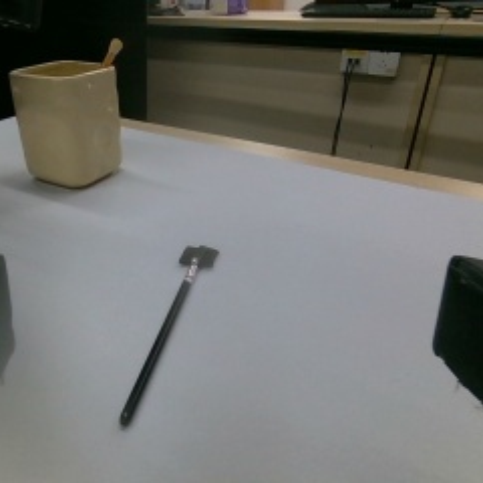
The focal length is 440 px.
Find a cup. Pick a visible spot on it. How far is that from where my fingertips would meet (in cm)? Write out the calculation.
Where the fingertips would meet: at (217, 266), depth ≈ 11.2 cm
Cup: at (65, 89), depth ≈ 38.9 cm
Ahead = object depth - fingertip depth = 38.9 - 11.2 = 27.7 cm
Right of the fingertips ≈ -11.3 cm
Down from the fingertips ≈ -14.1 cm
Distance = sqrt(ahead^2 + right^2 + down^2) = sqrt(27.7^2 + (-11.3)^2 + (-14.1)^2) = 33.1 cm
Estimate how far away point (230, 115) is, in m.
1.70
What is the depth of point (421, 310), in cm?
27.1
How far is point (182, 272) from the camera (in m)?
0.32
